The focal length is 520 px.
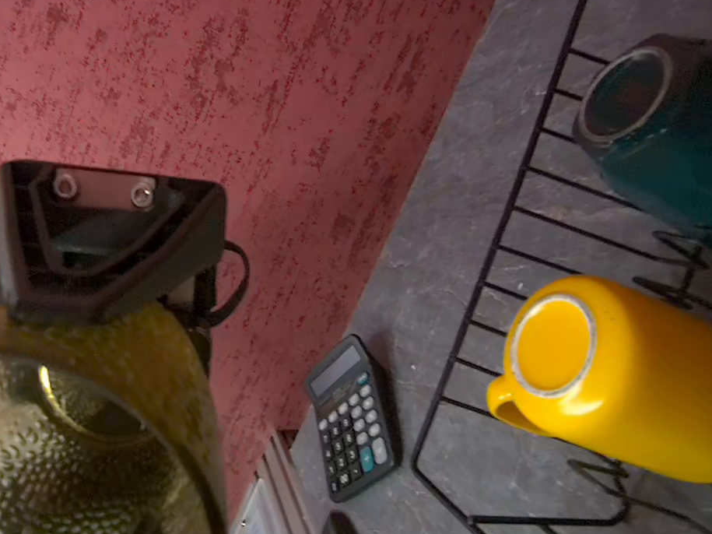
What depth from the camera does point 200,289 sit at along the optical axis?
0.572 ft

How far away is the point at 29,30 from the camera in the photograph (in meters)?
0.528

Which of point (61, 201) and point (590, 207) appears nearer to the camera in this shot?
point (61, 201)

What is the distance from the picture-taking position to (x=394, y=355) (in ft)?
2.055

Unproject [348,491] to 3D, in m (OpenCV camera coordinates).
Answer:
(-0.015, 0.228, 0.594)

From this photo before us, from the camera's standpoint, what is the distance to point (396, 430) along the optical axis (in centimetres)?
58.3

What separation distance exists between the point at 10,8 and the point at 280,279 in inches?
18.40

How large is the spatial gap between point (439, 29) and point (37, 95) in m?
0.526

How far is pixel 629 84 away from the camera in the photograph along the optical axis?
29.7 cm

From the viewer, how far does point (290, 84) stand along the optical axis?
674 millimetres

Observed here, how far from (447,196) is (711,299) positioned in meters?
0.297

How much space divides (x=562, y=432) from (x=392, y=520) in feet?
0.993

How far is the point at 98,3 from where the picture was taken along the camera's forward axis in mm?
552

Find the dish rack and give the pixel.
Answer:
[502, 242]

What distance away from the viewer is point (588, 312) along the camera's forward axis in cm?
29.1

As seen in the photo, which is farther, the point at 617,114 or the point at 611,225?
the point at 611,225

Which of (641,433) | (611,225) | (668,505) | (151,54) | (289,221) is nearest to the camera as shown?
(641,433)

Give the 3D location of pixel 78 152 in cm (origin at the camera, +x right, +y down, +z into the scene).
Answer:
(-34.4, -13.4, 58.8)
